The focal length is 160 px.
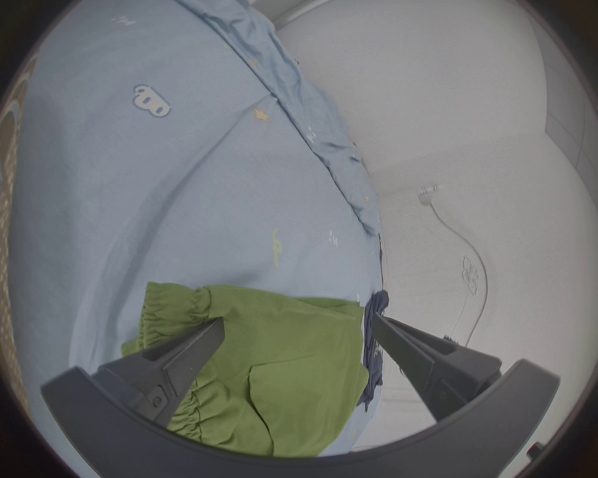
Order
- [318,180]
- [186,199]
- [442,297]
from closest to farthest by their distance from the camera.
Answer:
[186,199]
[318,180]
[442,297]

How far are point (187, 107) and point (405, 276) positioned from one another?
3.779 ft

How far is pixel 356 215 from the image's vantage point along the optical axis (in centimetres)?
66.6

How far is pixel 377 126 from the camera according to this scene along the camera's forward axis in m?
1.155

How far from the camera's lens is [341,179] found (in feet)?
1.677

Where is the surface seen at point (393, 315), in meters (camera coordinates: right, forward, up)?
(0.562, 0.819, -0.448)

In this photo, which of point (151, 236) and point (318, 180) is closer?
point (151, 236)

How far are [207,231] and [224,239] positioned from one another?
1.9cm

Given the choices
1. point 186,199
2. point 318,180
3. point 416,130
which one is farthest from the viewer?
point 416,130

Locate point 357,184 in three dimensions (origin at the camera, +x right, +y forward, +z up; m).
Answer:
(0.222, 0.578, 0.210)

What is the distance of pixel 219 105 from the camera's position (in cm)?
16.8

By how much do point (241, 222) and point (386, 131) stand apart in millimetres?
1621

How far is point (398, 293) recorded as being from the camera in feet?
2.809

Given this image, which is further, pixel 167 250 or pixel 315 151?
pixel 315 151

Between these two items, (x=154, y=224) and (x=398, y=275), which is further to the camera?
(x=398, y=275)

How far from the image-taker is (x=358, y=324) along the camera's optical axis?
0.403m

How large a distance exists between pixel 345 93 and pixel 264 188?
1.377 metres

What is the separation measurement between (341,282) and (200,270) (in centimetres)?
32.9

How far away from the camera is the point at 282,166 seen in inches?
10.48

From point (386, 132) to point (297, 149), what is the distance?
54.66 inches

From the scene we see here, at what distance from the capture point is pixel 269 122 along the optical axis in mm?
262

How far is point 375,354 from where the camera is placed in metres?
0.564

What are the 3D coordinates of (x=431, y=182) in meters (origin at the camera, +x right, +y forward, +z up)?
(1.089, 1.054, 0.464)
